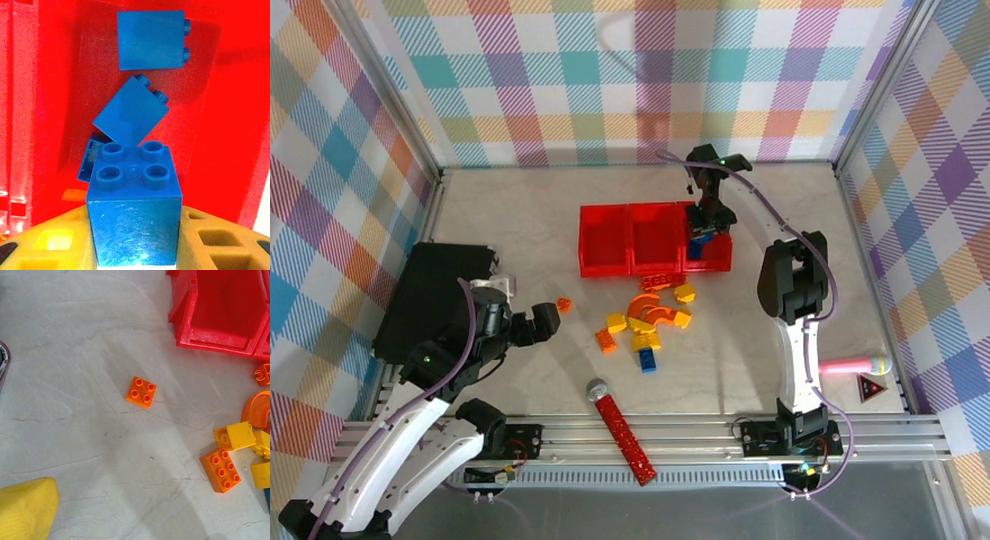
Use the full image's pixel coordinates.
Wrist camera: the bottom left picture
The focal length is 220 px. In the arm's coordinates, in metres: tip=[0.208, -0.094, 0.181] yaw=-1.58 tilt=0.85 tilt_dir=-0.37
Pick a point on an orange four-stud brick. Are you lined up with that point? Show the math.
Orange four-stud brick: pixel (141, 391)
Spot straight below the gripper: (110, 484)
Offset right in the image: about 0.028 m
Offset up in the image: about 0.107 m
Image right, in the arm's axes = (cos(yaw), sin(yaw)) = (cos(-1.58), sin(-1.58)) = (-0.009, -1.000)
Image up, in the arm's axes = (-sin(yaw), cos(yaw)) = (1.000, -0.009)
Move = offset right * image right + offset up * image up = 0.028 * (-0.009, -1.000) + 0.107 * (1.000, -0.009) = (0.107, -0.029) m
Goal = tip + move = (0.208, -0.094) + (0.107, -0.029) = (0.315, -0.123) m
Distance to move = sqrt(0.107^2 + (-0.029)^2) = 0.111 m
Lined up (within 0.02 m)? 0.111 >= 0.02, so no
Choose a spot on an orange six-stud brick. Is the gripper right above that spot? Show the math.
Orange six-stud brick: pixel (221, 469)
Spot straight below the gripper: (110, 484)
Offset right in the image: about 0.130 m
Offset up in the image: about 0.015 m
Image right, in the arm's axes = (cos(yaw), sin(yaw)) = (cos(-1.58), sin(-1.58)) = (-0.009, -1.000)
Image up, in the arm's axes = (-sin(yaw), cos(yaw)) = (1.000, -0.009)
Move = offset right * image right + offset up * image up = 0.130 * (-0.009, -1.000) + 0.015 * (1.000, -0.009) = (0.014, -0.130) m
Goal = tip + move = (0.208, -0.094) + (0.014, -0.130) = (0.222, -0.224) m
Distance to move = sqrt(0.014^2 + (-0.130)^2) = 0.131 m
Lined up (within 0.02 m)? 0.131 >= 0.02, so no
